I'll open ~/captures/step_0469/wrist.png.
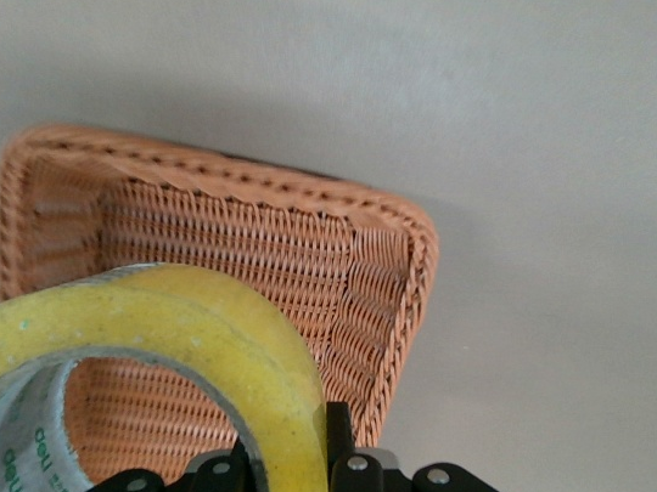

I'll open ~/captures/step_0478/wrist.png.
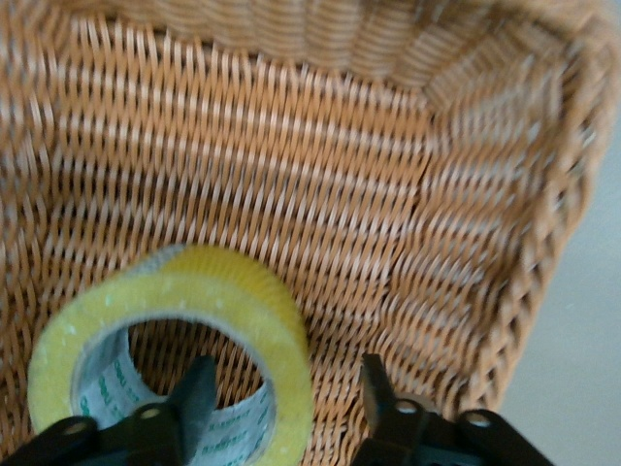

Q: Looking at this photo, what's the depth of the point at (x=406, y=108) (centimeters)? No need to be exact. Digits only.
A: 17
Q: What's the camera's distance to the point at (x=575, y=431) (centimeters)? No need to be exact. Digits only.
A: 22
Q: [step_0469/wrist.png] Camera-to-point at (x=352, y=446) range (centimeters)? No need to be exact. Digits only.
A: 13
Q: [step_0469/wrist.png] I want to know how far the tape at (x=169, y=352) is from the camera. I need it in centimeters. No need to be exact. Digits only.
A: 11
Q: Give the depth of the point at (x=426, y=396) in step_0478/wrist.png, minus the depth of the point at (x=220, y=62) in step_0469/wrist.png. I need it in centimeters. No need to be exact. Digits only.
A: -13
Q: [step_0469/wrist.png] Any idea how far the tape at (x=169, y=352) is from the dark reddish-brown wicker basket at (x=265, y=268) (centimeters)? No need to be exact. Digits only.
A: 21
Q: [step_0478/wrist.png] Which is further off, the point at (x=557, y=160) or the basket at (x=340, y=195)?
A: basket at (x=340, y=195)
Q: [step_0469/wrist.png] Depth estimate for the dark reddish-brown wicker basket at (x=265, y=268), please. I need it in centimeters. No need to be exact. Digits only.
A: 33
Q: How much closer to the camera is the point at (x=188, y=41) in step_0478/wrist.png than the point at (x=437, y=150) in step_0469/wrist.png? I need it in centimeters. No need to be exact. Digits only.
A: 15
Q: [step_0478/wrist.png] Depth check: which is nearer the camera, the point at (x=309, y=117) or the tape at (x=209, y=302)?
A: tape at (x=209, y=302)
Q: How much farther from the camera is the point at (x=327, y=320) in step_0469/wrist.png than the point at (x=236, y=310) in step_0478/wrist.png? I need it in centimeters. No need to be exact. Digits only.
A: 21
